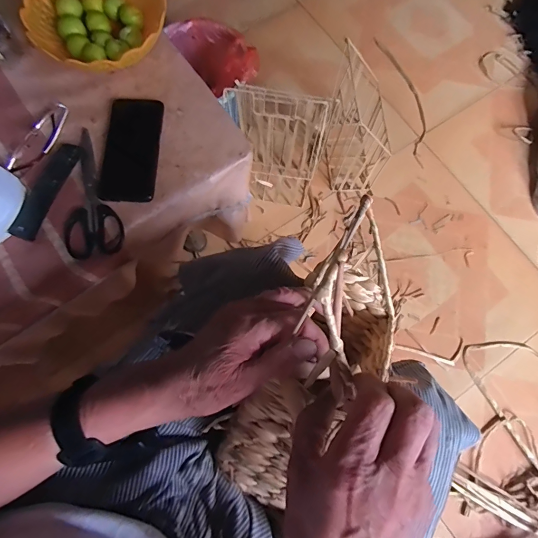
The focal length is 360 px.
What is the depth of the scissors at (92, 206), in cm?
50.8
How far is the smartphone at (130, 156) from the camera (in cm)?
52.4
